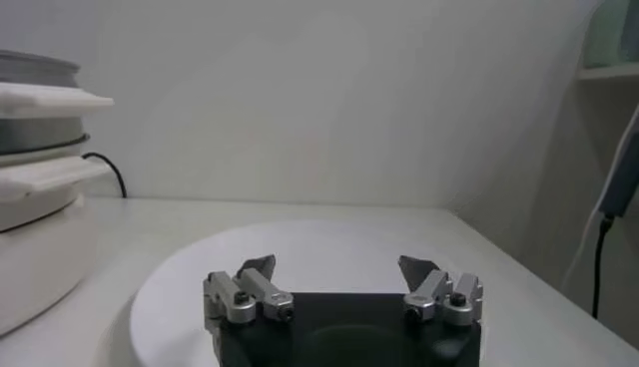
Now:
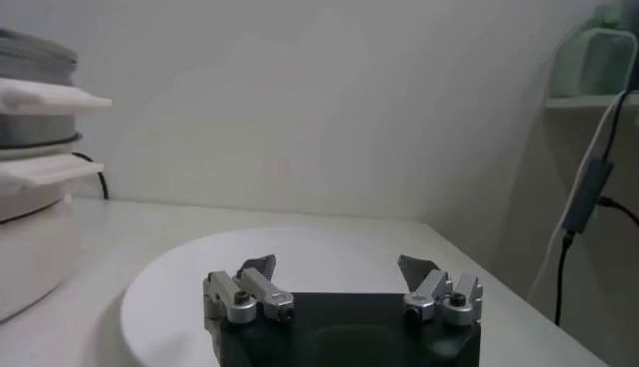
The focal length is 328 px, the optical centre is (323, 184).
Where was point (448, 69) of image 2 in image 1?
[468, 45]
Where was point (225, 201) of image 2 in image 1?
[241, 195]
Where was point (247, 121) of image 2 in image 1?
[258, 112]
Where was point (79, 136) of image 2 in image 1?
[87, 137]
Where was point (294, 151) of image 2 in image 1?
[307, 140]
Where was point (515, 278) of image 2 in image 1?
[547, 264]
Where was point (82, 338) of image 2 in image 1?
[97, 340]
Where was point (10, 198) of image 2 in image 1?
[18, 204]
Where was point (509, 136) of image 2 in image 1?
[537, 113]
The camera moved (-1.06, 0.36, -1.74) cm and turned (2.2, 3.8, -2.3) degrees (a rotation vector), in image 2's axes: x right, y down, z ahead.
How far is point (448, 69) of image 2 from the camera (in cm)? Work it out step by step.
In image 1: (468, 45)
Lens distortion: small
Corrected for the turn = (468, 45) rotated by (-2.2, -3.8, 2.3) degrees = (446, 68)
Shift in x = 446 - 448 = -2 px, too small to triangulate
Estimated depth ≈ 63.0 cm
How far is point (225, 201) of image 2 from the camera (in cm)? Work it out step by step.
In image 1: (241, 195)
Lens distortion: small
Corrected for the turn = (241, 195) rotated by (-2.2, -3.8, 2.3) degrees = (217, 204)
Shift in x = 217 - 225 = -8 px, too small to triangulate
Estimated depth ≈ 64.2 cm
